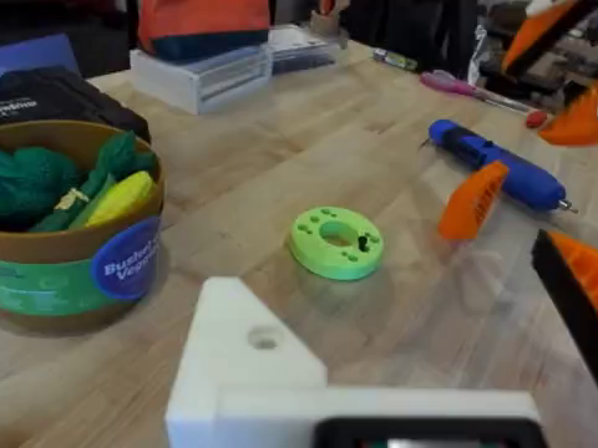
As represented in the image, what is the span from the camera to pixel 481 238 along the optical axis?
0.488m

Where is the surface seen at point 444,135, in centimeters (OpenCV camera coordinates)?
(20.5, -12.5, 63.0)

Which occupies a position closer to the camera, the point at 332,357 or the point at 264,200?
the point at 332,357

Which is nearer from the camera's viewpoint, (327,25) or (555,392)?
(555,392)

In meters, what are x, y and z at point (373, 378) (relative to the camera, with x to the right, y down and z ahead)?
(0.054, 0.113, 0.327)

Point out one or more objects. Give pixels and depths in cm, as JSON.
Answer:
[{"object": "bare white block", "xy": [241, 361], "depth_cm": 9.9}, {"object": "blue screwdriver", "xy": [525, 179], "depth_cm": 53.7}]

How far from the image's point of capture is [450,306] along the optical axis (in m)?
0.397

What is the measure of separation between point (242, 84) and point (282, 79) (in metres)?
0.100

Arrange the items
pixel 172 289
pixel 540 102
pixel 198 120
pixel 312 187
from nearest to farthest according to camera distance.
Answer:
pixel 172 289 < pixel 312 187 < pixel 198 120 < pixel 540 102

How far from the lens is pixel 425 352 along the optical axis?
1.156 feet

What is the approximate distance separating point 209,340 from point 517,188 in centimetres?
53.3

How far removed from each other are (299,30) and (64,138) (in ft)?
2.069

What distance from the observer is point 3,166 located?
31.9 centimetres

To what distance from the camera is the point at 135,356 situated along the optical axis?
315 mm

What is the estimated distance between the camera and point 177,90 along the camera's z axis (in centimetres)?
60.6

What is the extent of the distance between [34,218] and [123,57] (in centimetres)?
285.9

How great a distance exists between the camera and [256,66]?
70.4 cm

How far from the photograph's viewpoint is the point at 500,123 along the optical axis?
767 mm
